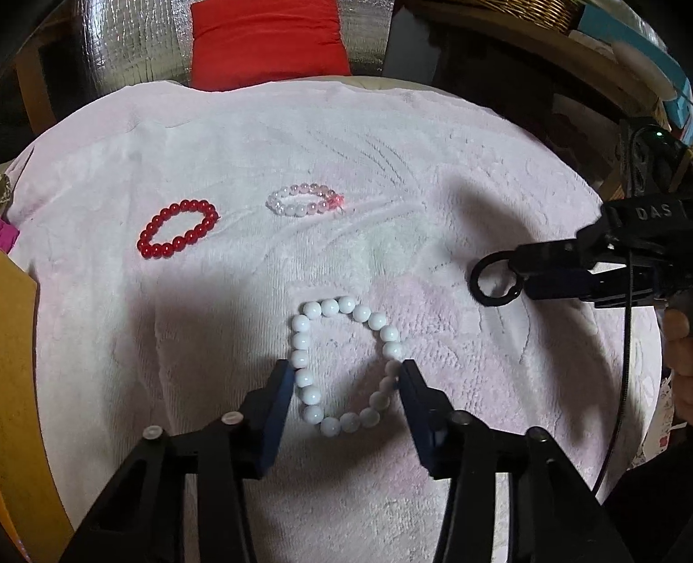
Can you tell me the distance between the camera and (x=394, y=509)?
9.4cm

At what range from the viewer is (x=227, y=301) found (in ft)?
0.474

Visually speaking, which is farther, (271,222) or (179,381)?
(271,222)

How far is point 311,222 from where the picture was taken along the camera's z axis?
180 mm

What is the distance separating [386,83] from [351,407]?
2.065 feet

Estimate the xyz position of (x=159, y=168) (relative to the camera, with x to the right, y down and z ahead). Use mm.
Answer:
(-199, -125, 225)

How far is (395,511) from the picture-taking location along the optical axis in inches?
3.70

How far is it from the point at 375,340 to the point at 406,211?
0.104 metres

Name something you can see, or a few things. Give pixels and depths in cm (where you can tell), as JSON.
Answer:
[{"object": "black ring", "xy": [492, 280]}, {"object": "white beads", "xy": [345, 365], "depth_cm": 13.2}, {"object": "pink beads", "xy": [303, 199], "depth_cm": 19.3}]

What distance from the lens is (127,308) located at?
0.135m

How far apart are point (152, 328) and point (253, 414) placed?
100mm

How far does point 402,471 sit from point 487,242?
17.1 centimetres

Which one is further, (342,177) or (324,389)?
(342,177)

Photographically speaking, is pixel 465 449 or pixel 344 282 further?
pixel 344 282

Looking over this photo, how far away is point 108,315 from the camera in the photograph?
13.2 cm

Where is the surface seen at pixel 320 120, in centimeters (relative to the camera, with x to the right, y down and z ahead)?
(-3.0, -18.8, 27.9)

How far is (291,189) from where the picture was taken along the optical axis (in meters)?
0.199

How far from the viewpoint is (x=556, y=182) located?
29.0 cm
